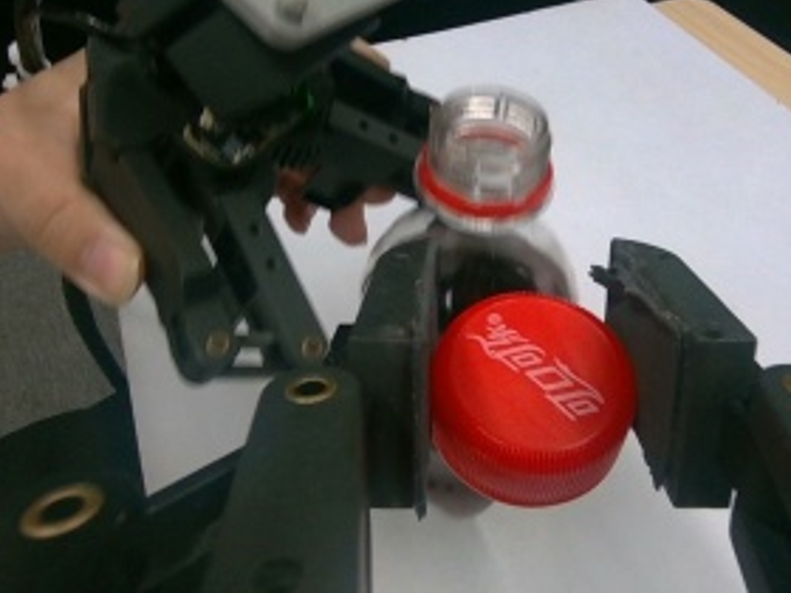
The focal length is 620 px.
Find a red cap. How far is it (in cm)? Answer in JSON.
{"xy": [532, 379], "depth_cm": 8.5}
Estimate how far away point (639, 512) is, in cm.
27.3
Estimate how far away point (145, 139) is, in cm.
14.2
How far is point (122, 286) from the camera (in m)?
0.145
